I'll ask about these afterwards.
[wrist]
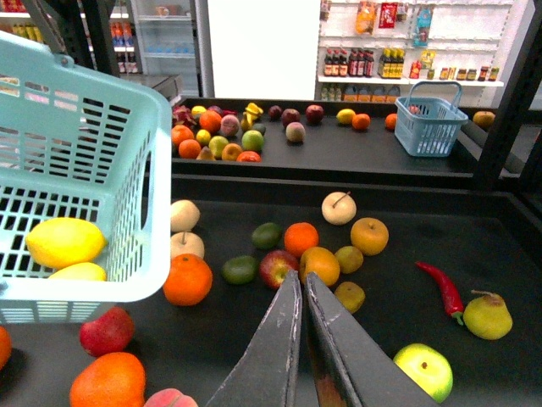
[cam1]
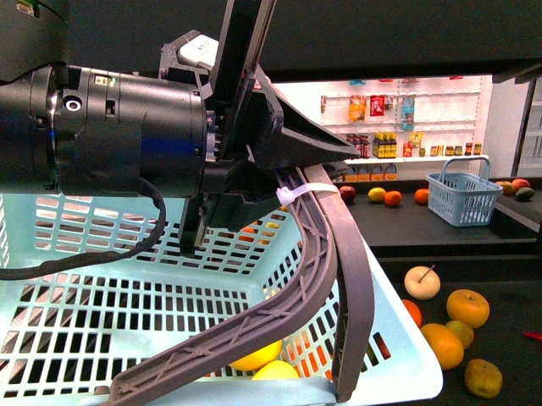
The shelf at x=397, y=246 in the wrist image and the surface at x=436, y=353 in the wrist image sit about 0.351 m from each other.
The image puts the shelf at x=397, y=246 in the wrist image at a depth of 0.837 m.
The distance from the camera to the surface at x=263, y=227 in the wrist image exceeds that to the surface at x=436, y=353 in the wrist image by 0.298 m.
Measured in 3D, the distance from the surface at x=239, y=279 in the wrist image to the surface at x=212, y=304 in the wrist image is 0.074 m.
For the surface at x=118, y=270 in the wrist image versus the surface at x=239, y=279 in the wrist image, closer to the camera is the surface at x=118, y=270 in the wrist image.
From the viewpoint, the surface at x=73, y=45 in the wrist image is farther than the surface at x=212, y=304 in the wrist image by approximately 0.140 m.
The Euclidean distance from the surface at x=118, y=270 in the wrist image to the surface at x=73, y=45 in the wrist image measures 0.679 m.
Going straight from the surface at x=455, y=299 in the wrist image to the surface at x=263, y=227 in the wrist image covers 0.432 m.
